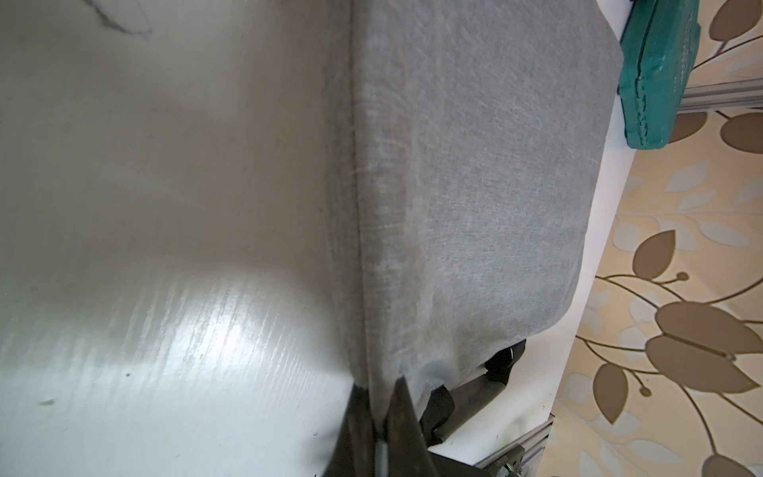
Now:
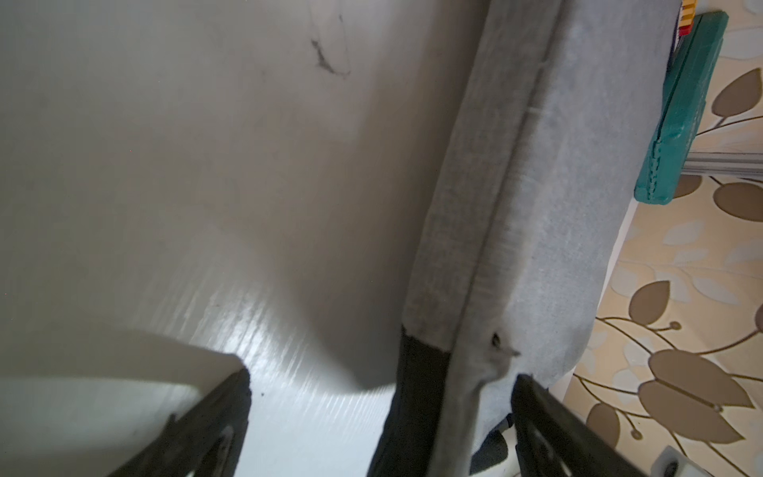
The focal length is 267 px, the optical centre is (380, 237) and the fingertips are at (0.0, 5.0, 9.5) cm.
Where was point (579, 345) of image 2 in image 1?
[551, 305]
